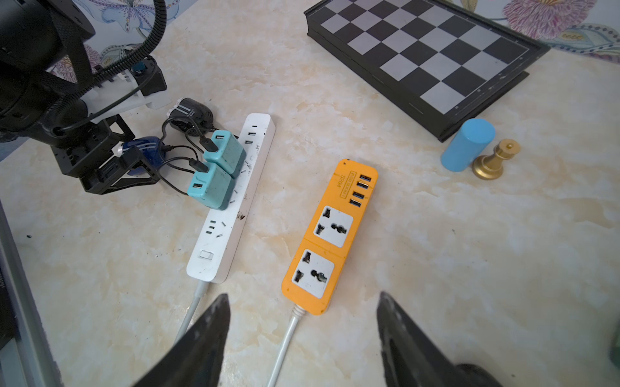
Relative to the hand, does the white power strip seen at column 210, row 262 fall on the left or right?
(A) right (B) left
(B)
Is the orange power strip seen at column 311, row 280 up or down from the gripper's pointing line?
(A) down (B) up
(A)
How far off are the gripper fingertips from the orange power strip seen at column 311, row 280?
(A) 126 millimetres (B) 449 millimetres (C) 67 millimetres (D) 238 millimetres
(A)
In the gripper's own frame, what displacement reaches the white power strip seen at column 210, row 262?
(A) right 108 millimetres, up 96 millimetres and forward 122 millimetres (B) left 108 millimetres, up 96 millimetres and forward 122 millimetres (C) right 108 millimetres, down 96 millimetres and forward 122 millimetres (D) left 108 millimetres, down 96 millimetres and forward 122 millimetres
(D)
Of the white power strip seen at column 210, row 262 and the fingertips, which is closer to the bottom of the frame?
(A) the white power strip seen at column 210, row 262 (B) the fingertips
(B)
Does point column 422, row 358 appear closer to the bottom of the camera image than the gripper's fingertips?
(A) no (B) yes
(B)
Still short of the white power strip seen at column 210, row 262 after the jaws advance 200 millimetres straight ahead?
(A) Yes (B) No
(B)
